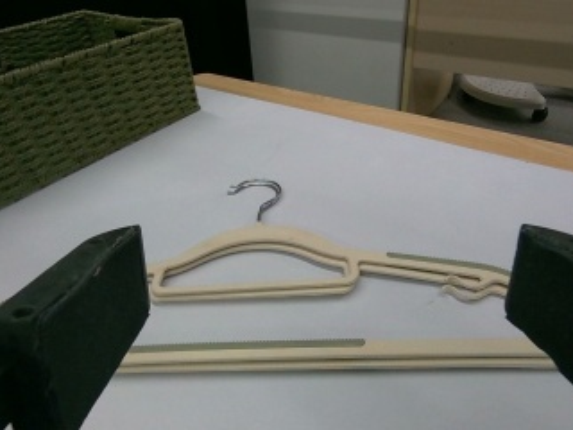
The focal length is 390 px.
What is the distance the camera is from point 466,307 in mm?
259

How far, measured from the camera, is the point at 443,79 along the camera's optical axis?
179.8cm

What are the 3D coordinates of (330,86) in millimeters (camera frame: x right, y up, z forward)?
(190, 553, 1678)

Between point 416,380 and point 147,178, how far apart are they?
1.108ft

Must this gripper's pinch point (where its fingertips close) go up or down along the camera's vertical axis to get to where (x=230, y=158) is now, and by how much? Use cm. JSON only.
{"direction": "up", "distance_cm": 7.2}

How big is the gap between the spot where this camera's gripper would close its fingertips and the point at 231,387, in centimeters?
15.8

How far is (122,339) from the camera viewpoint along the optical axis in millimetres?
81

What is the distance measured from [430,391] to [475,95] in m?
1.856

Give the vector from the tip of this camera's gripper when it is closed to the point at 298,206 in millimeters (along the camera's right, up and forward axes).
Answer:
(1, 14, 253)

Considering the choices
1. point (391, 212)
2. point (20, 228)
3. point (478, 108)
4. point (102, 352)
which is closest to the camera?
point (102, 352)

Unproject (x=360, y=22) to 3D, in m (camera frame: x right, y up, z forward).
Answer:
(0.279, 0.724, 1.453)

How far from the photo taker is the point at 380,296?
273mm

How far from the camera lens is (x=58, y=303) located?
62 millimetres

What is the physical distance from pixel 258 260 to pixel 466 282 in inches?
6.11

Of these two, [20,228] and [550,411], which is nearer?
[550,411]

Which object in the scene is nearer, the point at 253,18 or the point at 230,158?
the point at 230,158

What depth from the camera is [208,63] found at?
1.492 m

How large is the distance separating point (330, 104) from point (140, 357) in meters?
0.458

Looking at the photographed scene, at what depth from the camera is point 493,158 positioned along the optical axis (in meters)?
0.398

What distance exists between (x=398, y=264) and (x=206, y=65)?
1393 mm

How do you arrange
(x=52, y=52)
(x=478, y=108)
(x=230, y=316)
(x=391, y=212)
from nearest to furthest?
(x=230, y=316) → (x=391, y=212) → (x=52, y=52) → (x=478, y=108)

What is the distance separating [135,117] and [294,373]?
0.391 m

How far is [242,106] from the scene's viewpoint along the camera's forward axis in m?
0.567

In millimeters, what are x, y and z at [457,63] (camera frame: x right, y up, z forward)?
(610, 540, 1374)

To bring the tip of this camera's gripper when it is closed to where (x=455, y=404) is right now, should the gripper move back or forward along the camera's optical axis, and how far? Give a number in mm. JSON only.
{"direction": "forward", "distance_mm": 99}

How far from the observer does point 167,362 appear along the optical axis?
0.793ft

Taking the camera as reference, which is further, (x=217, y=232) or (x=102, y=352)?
(x=217, y=232)
